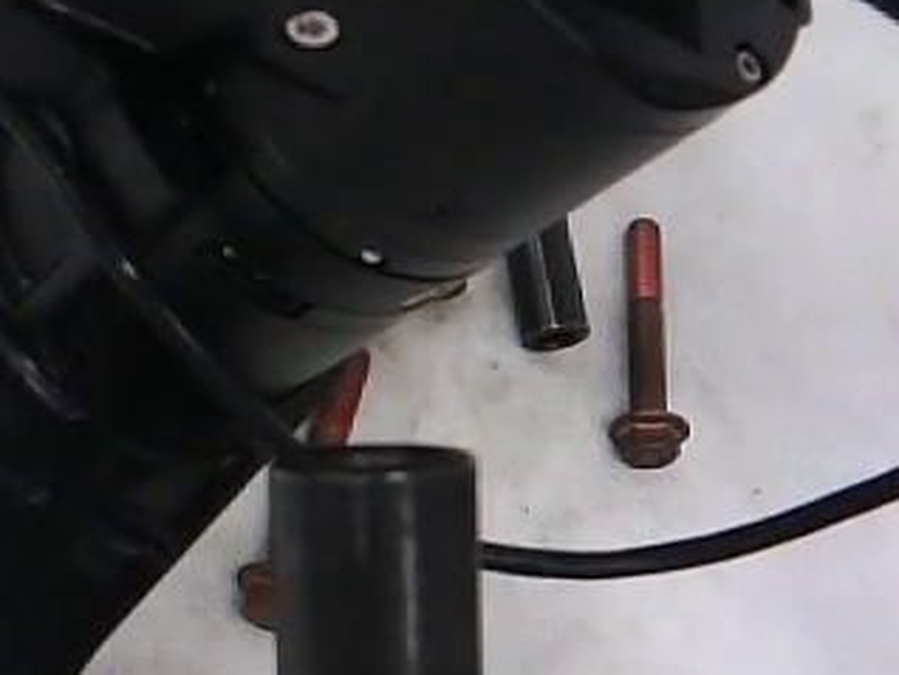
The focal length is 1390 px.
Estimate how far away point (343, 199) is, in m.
0.160
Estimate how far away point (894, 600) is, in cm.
38.4
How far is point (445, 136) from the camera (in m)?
0.149
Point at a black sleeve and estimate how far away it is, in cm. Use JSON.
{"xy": [380, 625], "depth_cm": 11.4}
